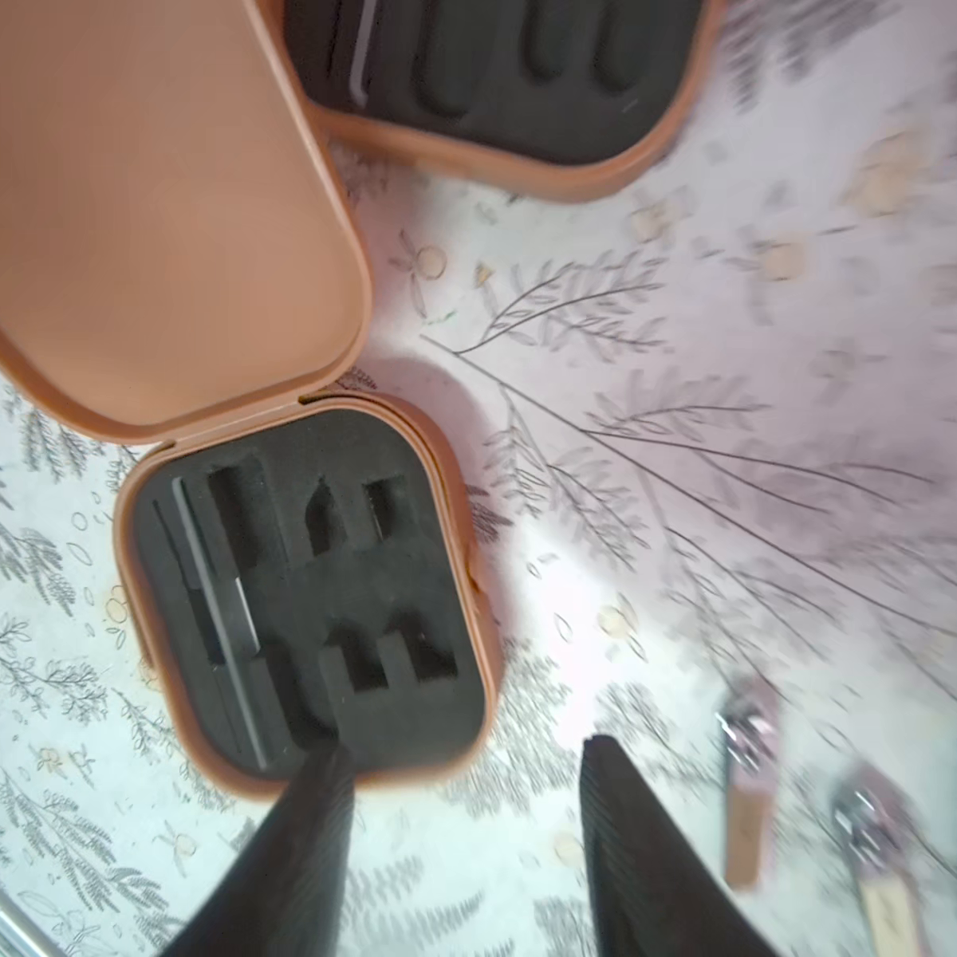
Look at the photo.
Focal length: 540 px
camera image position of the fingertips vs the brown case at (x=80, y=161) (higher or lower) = lower
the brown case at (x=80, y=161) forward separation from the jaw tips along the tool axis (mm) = 63
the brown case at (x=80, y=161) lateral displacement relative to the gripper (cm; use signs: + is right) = -8
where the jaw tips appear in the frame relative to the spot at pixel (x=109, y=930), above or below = above
